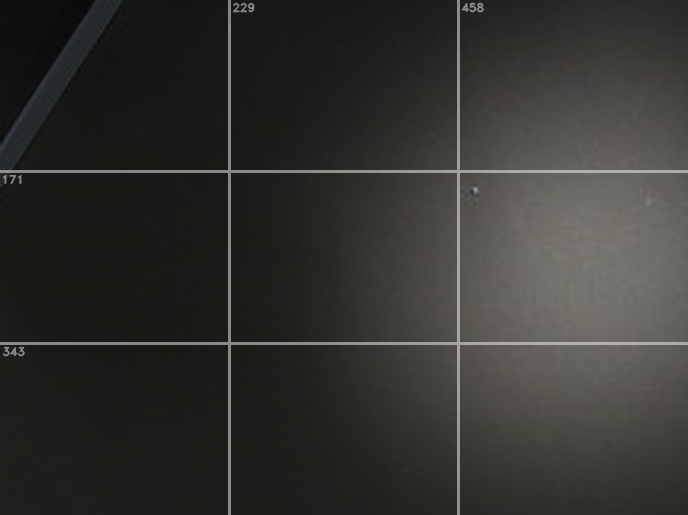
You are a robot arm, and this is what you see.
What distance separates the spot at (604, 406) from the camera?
37 cm
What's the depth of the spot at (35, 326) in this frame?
39 cm
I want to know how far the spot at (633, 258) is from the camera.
38 cm
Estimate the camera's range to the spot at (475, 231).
39 cm
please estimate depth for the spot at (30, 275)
39 cm
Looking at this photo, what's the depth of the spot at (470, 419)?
37 cm
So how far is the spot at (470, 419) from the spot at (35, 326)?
15 cm
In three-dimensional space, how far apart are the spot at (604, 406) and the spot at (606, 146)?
9 cm
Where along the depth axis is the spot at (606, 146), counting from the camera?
39 cm
